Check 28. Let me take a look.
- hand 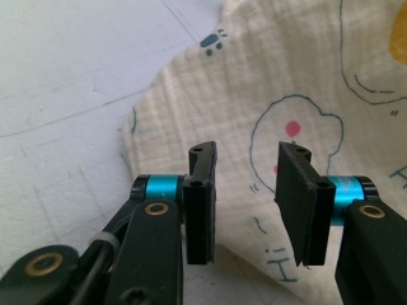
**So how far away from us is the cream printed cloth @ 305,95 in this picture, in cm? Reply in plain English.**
I'd say 13.0 cm.

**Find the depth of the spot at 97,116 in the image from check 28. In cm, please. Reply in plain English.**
Its depth is about 15.0 cm.

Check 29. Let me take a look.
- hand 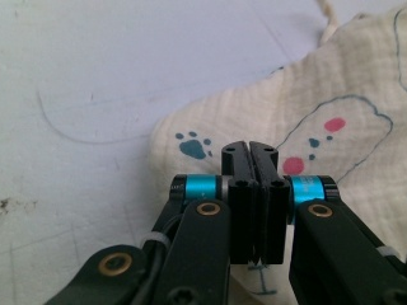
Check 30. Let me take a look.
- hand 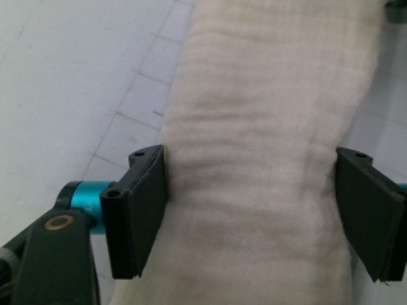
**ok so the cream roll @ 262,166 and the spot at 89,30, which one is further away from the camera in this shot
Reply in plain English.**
That's the spot at 89,30.

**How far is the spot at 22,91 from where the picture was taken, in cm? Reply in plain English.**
Its depth is about 12.5 cm.

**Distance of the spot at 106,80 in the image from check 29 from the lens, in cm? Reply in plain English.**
Close to 14.4 cm.

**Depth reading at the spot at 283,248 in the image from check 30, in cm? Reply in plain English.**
About 7.6 cm.

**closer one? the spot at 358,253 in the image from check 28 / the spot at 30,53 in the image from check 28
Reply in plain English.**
The nearer one is the spot at 358,253 in the image from check 28.

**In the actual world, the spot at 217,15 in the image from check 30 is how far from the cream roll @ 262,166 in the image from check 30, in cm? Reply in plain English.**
Straight line: 5.5 cm.

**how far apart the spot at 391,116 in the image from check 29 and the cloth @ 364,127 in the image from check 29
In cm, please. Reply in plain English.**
It comes to 1.3 cm.

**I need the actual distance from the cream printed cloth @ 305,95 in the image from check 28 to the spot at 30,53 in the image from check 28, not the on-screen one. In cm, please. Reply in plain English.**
Around 15.5 cm.

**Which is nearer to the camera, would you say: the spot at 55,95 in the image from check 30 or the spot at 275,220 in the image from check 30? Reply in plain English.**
The spot at 275,220 in the image from check 30 is closer.

